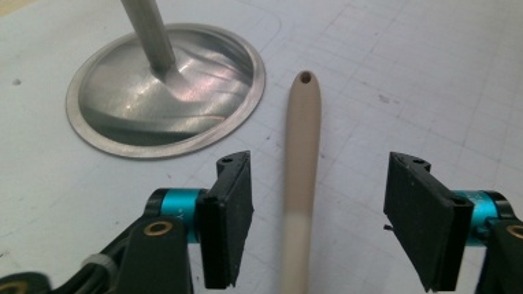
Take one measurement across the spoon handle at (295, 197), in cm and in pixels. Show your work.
Real size ≈ 1.8 cm
Edge pixels: (283, 197), (313, 199)
Apparent size = √((313 − 283)² + (199 − 197)²) = 30 px
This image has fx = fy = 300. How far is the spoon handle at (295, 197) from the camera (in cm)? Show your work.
Distance = focal length × real size ÷ apparent size = 300 × 1.8 ÷ 30 = 18.0 cm
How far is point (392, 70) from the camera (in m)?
0.25
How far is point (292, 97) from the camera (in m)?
0.21
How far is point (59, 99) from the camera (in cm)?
22.1
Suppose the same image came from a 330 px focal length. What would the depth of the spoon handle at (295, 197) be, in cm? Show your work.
Distance = focal length × real size ÷ apparent size = 330 × 1.8 ÷ 30 = 19.8 cm
